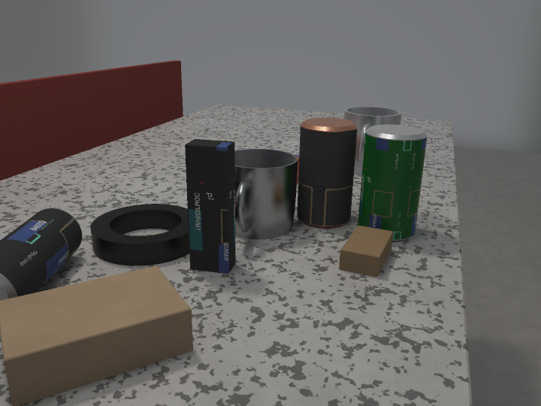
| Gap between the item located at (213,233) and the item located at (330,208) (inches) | 5.0 |
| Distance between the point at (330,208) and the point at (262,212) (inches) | 3.4 |
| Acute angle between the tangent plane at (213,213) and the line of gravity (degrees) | 0 |
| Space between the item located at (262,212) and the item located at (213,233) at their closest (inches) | 0.8 |
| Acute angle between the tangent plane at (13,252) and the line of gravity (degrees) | 65 |
